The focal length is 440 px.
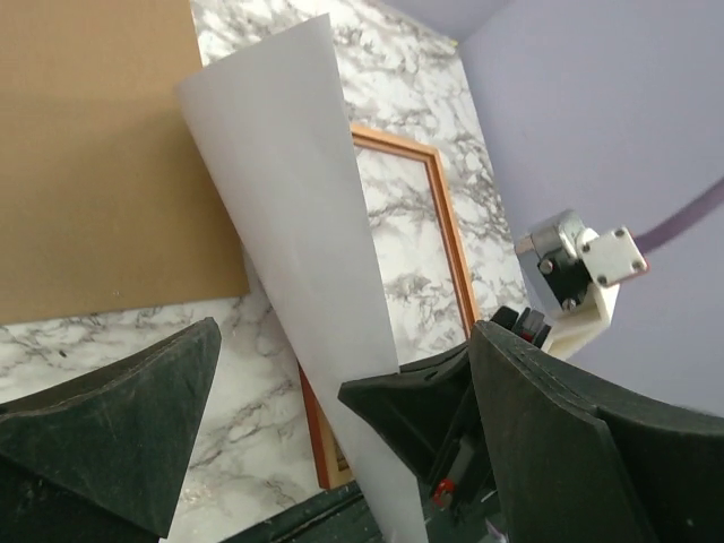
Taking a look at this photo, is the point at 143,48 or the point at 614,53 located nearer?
the point at 143,48

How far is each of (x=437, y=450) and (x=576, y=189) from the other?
2.328 ft

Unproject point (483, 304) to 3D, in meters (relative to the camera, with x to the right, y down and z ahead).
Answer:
(0.200, 0.047, 0.747)

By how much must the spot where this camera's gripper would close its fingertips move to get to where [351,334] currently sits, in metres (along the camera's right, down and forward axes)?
(-0.002, 0.018, 0.134)

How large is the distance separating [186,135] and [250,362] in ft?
0.784

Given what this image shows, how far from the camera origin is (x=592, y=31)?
2.563 ft

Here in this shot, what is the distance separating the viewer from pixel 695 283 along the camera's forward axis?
27.46 inches

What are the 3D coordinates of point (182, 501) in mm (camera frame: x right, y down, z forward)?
(-150, 185, 362)

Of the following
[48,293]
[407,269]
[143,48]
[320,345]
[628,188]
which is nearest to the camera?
[320,345]

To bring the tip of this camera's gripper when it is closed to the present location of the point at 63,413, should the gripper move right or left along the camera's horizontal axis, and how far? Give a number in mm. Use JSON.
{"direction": "left", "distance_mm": 45}

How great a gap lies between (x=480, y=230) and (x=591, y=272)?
0.643 m

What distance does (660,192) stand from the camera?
724 millimetres

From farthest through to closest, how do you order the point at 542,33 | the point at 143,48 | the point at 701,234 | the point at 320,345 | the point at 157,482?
the point at 542,33 > the point at 701,234 > the point at 143,48 > the point at 320,345 > the point at 157,482

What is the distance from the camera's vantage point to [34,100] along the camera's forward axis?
361mm

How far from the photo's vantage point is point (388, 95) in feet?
2.357

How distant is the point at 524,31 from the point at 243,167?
2.683ft

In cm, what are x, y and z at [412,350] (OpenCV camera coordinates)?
(6.3, 9.8, 59.6)

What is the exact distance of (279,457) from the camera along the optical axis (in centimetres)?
42.9

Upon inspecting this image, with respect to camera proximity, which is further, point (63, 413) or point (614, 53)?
point (614, 53)

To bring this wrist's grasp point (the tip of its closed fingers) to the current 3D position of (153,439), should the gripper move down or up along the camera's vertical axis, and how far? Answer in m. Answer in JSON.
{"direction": "down", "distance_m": 0.019}

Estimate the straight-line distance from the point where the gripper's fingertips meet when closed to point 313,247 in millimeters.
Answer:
134

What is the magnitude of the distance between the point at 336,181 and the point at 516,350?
0.568ft

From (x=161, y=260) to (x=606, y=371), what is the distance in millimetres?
764

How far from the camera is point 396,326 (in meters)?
0.587

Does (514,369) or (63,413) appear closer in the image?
(63,413)

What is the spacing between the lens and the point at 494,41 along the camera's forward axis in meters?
0.912

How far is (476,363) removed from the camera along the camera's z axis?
0.140 meters
